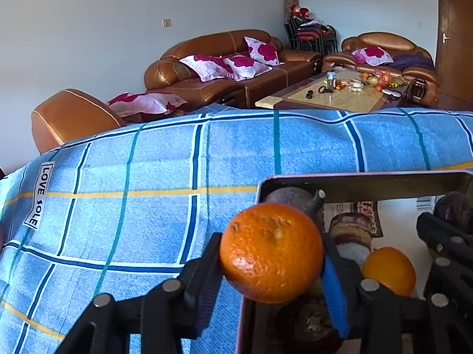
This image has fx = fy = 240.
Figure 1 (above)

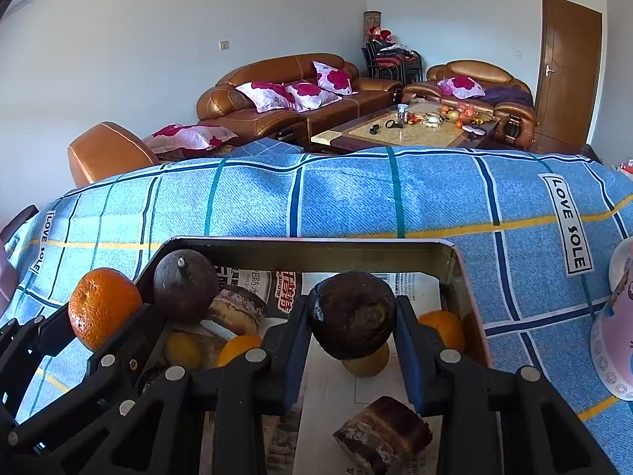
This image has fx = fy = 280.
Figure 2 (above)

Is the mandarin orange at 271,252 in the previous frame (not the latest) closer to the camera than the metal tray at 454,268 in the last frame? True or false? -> True.
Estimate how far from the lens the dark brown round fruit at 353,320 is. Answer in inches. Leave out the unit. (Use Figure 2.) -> 4.1
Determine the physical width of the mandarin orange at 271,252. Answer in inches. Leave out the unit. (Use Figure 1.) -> 1.7
